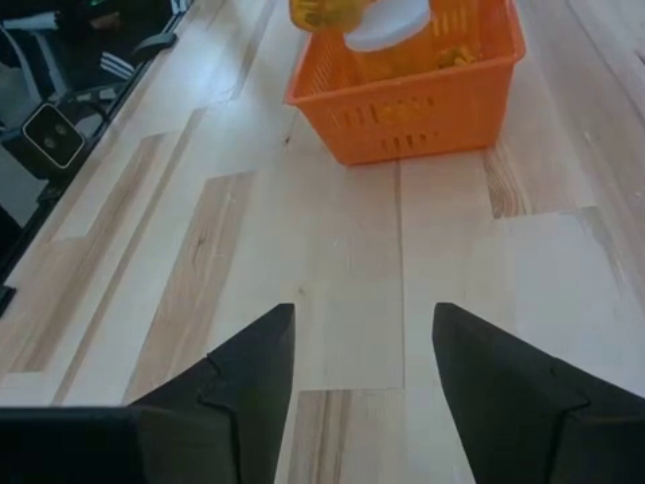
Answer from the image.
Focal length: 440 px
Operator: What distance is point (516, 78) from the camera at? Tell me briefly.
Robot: Maybe 0.269 meters.
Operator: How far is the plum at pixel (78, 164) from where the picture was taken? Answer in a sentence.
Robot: I can't see the plum here.
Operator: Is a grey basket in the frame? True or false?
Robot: false
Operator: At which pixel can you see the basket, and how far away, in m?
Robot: (410, 82), 0.207 meters
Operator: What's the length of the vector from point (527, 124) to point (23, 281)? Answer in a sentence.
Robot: I get 0.336 meters.
